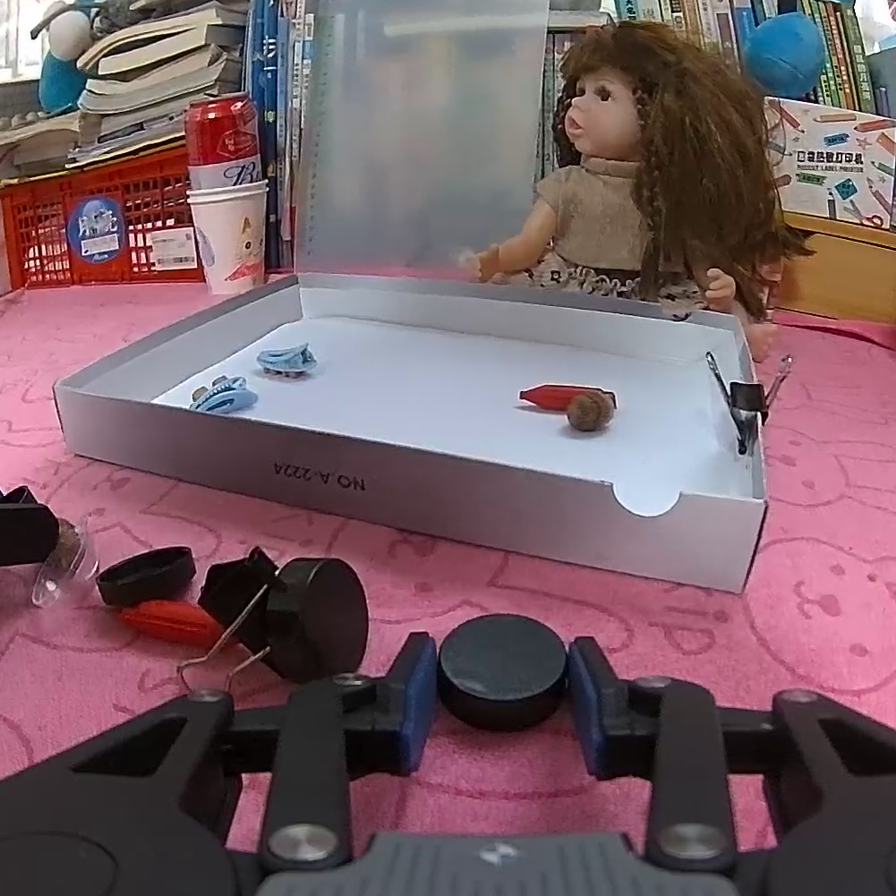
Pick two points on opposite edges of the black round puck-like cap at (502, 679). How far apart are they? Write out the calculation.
Actual span ≈ 2.8 cm
Opposite edges: (502, 614), (502, 732)
Span in pixels = 732 − 614 = 118 px
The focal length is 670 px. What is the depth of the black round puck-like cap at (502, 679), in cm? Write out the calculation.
Distance = focal length × actual span ÷ span in pixels = 670 × 2.8 ÷ 118 = 15.9 cm
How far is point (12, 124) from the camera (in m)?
0.546
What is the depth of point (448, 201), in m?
0.548
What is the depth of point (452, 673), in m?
0.146
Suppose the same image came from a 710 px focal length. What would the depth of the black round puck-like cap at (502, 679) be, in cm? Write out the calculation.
Distance = focal length × actual span ÷ span in pixels = 710 × 2.8 ÷ 118 = 16.8 cm
